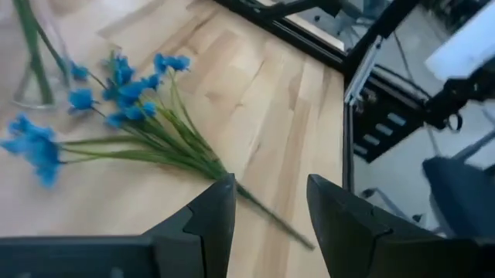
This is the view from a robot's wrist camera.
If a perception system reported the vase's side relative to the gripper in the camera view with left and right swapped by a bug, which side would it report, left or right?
Right.
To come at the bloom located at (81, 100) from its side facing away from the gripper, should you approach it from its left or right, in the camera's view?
Left.
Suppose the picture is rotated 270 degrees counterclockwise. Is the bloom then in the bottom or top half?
Top.
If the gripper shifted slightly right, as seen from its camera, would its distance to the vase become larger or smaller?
Larger.
